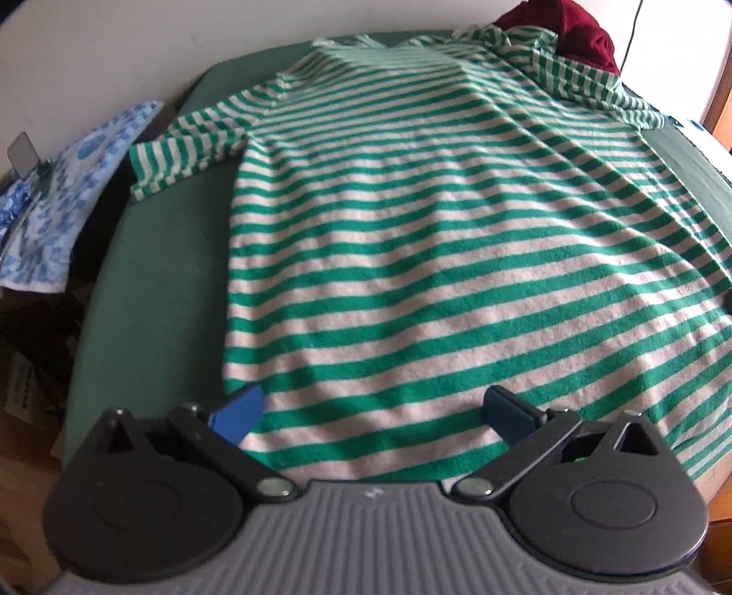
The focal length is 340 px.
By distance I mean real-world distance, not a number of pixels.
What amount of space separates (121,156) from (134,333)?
0.41 m

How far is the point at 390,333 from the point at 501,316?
5.9cm

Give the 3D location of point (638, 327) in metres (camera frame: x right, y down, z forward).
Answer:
(0.155, 0.016, 0.162)

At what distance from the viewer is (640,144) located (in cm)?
28.9

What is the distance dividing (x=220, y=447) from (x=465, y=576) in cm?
6.0

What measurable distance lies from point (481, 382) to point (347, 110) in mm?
289

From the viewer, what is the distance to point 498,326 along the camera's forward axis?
0.17 metres

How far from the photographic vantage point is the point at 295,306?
0.18m

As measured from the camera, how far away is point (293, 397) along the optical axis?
0.497 feet

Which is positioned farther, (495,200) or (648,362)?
(495,200)

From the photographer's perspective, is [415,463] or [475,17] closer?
[415,463]

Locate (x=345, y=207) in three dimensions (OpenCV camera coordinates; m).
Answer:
(-0.022, -0.062, 0.221)

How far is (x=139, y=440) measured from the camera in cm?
6.4

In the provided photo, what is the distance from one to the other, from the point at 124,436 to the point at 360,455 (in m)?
0.09

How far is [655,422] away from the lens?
127 mm

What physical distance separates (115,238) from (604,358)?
1.243 feet

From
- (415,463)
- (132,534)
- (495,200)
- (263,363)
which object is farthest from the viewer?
(495,200)

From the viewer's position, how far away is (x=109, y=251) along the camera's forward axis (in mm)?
231

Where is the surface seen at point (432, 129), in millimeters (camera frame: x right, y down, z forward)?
(49, -157, 284)

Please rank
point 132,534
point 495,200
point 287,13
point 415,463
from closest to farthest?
1. point 132,534
2. point 415,463
3. point 495,200
4. point 287,13

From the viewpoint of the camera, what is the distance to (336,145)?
27.0cm

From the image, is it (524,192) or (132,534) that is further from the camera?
(524,192)

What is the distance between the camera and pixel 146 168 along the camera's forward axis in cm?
27.7
